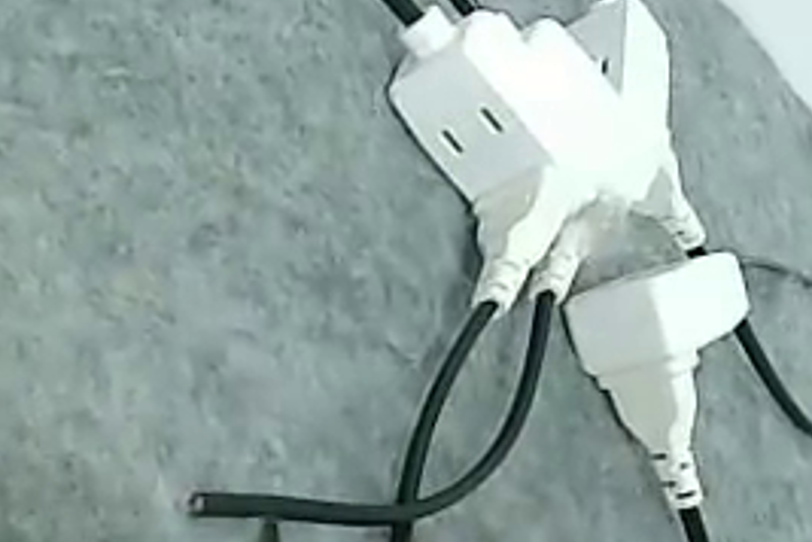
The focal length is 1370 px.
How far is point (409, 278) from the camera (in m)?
0.29
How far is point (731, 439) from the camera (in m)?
0.39
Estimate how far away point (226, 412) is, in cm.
24.0
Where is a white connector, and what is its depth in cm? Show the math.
Position in the image: (539, 117)
Endpoints: (521, 33), (570, 284)
Size in pixels = sqrt((570 - 521)^2 + (284 - 33)^2) = 256 px
True size: about 5.8 cm
Depth = focal length * true size / size in pixels = 1370 * 5.8 / 256 = 31.0 cm
